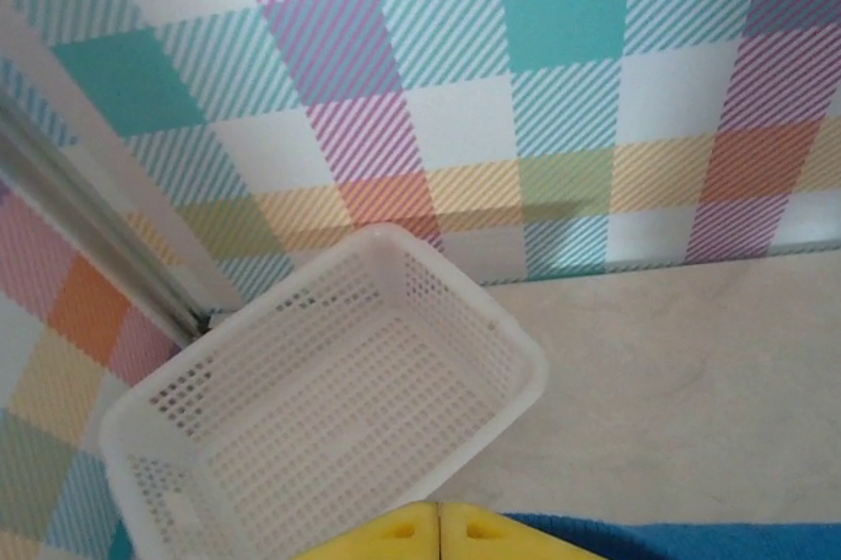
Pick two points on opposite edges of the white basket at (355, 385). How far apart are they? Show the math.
True size ≈ 35.6 cm
Edges: (133, 542), (488, 295)
Size in pixels = sqrt((488 - 133)^2 + (542 - 295)^2) = 432 px
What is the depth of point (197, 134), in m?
0.504
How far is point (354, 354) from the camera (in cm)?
63.0
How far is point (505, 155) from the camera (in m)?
0.523
